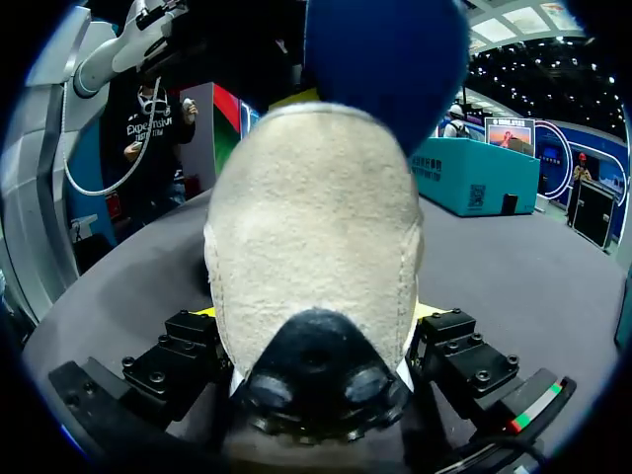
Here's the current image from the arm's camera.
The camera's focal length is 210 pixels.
Operator: From the camera, how far is the point at x=446, y=209 in m? No need to be exact. Answer in JSON.
Robot: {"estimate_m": 0.36}
Operator: Of the point at x=193, y=203 and the point at x=475, y=196, which sits deeper in the scene? Answer in JSON.
Robot: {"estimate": "point at x=193, y=203"}
Operator: Quick sanity check: the point at x=361, y=260 more than 0.069 metres out from the camera? Answer in JSON.
Robot: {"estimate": false}
Operator: what's the real distance the point at x=446, y=209 to the point at x=193, y=203
Use m. No need to be exact. Answer in JSON.
Robot: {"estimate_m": 0.58}
Operator: Say the depth of the point at x=197, y=227. Use m. No need to be exact. Answer in JSON.
Robot: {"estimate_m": 0.31}
Operator: distance camera the point at x=253, y=276
Use m. No need to be exact. Answer in JSON.
Robot: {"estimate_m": 0.05}
